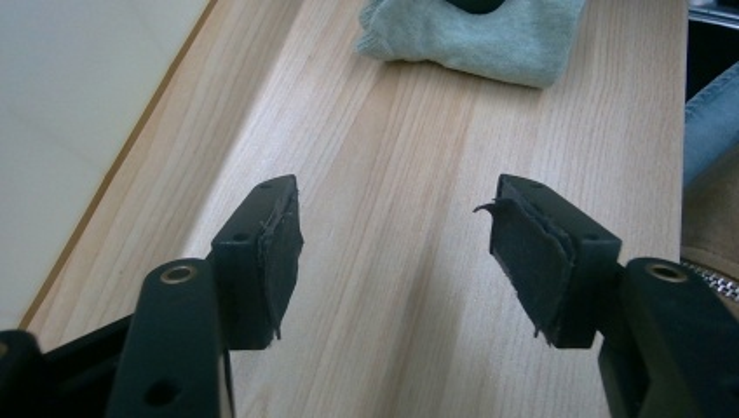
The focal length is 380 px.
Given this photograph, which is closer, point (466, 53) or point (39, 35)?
point (39, 35)

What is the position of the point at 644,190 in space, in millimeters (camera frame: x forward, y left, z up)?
(144, -105, 7)

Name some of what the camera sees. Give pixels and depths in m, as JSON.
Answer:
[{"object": "cloth", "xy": [474, 35], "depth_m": 0.159}]

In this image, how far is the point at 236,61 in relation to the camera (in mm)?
174

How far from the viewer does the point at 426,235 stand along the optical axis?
14.1 cm

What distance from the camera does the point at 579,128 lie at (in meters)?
0.154

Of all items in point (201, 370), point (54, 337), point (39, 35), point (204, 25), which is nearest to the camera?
point (201, 370)

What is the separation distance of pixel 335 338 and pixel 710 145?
0.251 metres

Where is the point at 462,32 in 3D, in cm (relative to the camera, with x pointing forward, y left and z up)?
(16.0, -3.9, 7.5)

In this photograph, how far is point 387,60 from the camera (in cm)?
16.8

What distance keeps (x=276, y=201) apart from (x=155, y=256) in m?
0.080

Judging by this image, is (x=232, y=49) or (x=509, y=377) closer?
(x=509, y=377)

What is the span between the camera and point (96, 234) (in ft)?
0.485

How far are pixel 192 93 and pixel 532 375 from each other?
17.7 cm

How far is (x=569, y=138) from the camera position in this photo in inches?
6.01

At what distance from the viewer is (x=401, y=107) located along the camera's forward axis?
0.530ft

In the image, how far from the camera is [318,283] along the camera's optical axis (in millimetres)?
137

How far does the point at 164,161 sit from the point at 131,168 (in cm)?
1.4
